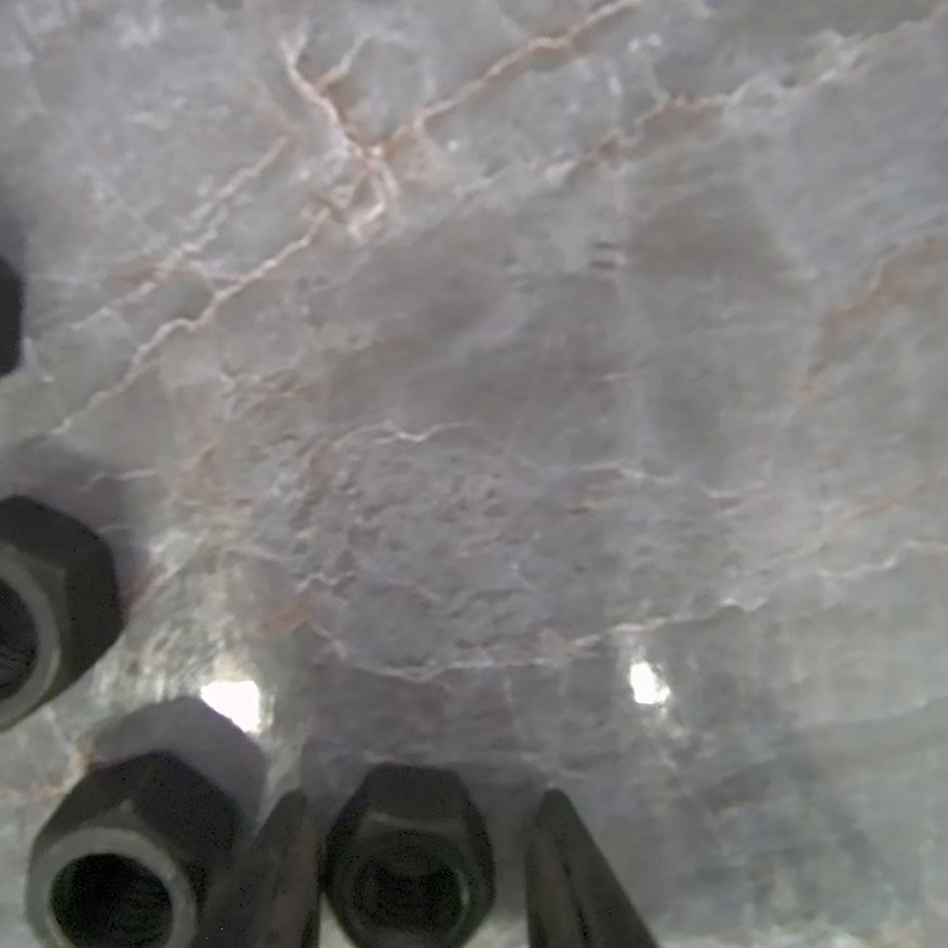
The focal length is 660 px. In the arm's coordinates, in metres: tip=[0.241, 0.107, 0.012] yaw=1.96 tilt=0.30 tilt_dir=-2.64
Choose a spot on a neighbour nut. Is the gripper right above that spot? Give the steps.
Neighbour nut: at (132, 846)
Going straight down, the gripper lands at: (415, 840)
Offset right in the picture ~ -0.035 m
Offset up in the picture ~ 0.008 m
Picture right, in the arm's axes = (cos(yaw), sin(yaw)) = (cos(1.96), sin(1.96)) = (-0.379, 0.925)
Picture up, in the arm's axes = (-sin(yaw), cos(yaw)) = (-0.925, -0.379)
Move = offset right * picture right + offset up * picture up = -0.035 * (-0.379, 0.925) + 0.008 * (-0.925, -0.379) = (0.006, -0.035) m
Target = tip + move = (0.241, 0.107) + (0.006, -0.035) = (0.247, 0.072) m
Distance to move = sqrt(0.006**2 + (-0.035)**2) = 0.036 m
Lined up (within 0.02 m)? 0.036 >= 0.02, so no
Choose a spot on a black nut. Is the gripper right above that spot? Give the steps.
Black nut: at (407, 846)
Going straight down, the gripper lands at: (415, 840)
Offset right in the picture ~ -0.001 m
Offset up in the picture ~ 0.006 m
Picture right, in the arm's axes = (cos(yaw), sin(yaw)) = (cos(1.96), sin(1.96)) = (-0.379, 0.925)
Picture up, in the arm's axes = (-sin(yaw), cos(yaw)) = (-0.925, -0.379)
Move = offset right * picture right + offset up * picture up = -0.001 * (-0.379, 0.925) + 0.006 * (-0.925, -0.379) = (-0.005, -0.003) m
Target = tip + move = (0.241, 0.107) + (-0.005, -0.003) = (0.236, 0.104) m
Distance to move = sqrt((-0.005)**2 + (-0.003)**2) = 0.006 m
Lined up (within 0.02 m)? 0.006 < 0.02, so yes
